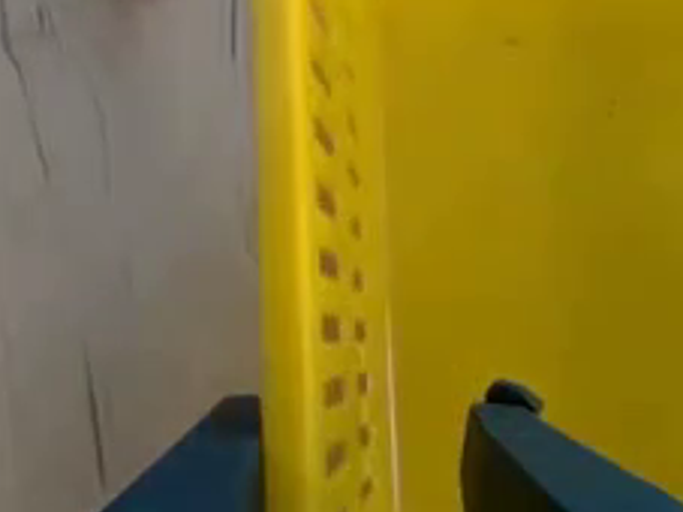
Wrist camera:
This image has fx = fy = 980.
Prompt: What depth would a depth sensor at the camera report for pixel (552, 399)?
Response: Depth: 149 mm.

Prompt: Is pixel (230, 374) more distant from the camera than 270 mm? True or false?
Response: false

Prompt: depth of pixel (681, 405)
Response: Estimated at 150 mm.

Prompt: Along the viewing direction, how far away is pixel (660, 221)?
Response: 154 mm from the camera.

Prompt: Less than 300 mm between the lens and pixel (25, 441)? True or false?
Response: true

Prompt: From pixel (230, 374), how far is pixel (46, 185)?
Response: The distance is about 42 mm.

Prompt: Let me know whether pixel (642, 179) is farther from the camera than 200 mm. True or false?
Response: false

